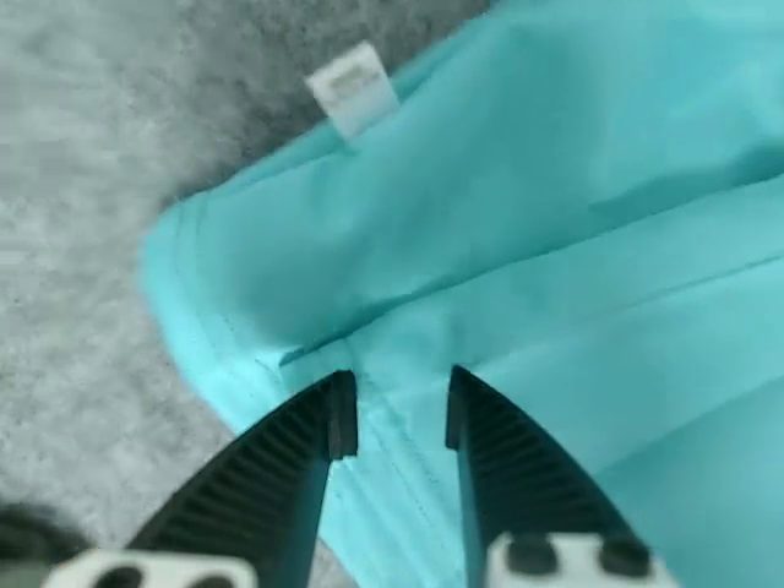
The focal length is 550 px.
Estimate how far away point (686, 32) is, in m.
0.116
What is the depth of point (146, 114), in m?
0.128
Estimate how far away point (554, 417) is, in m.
0.139
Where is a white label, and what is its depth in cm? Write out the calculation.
Pixel: (353, 90)
Endpoints: (335, 59), (376, 122)
Apparent span = √((376 - 335)² + (122 - 59)²) = 75 px
Real span ≈ 1.6 cm
Distance from the camera = focal length × real span / apparent span = 550 × 1.6 / 75 = 11.7 cm
